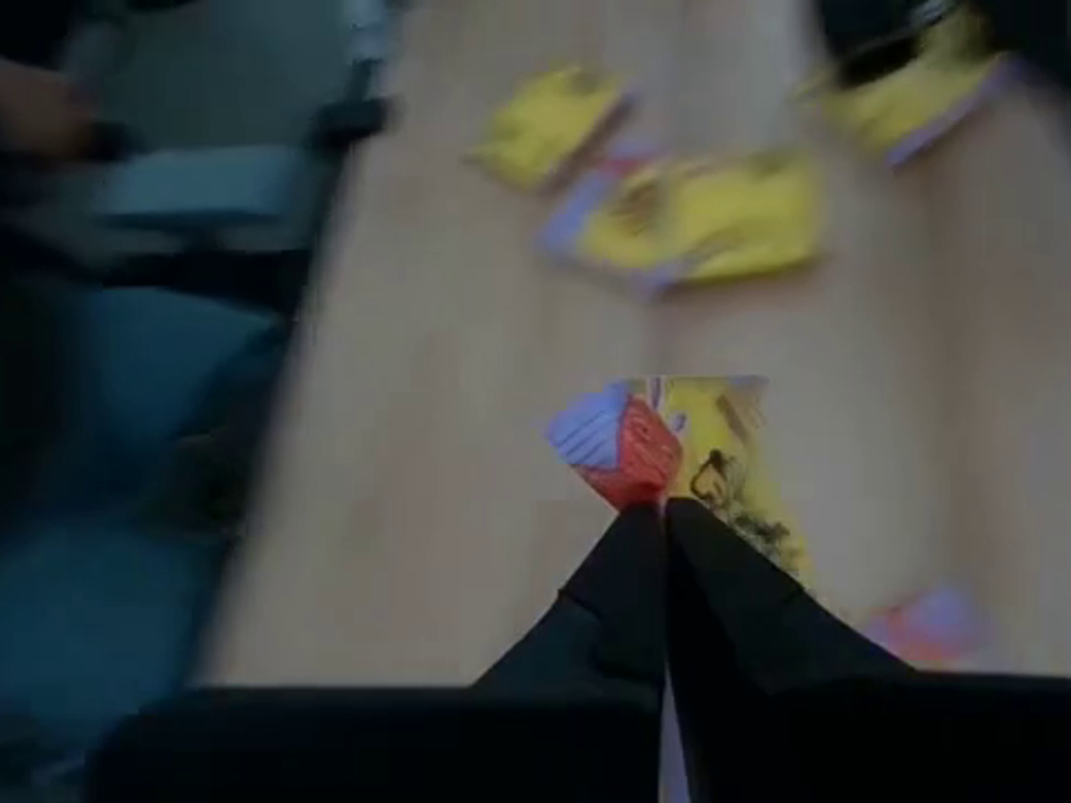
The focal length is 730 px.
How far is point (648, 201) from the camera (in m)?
0.360
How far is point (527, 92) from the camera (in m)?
0.426
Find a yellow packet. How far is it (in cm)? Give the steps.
Pixel: (563, 108)
Endpoints: (495, 175), (599, 71)
Size in pixels = sqrt((599 - 495)**2 + (175 - 71)**2) = 147 px
True size ~ 8.3 cm
Depth = focal length * true size / size in pixels = 730 * 8.3 / 147 = 41.2 cm
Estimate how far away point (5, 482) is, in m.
0.631
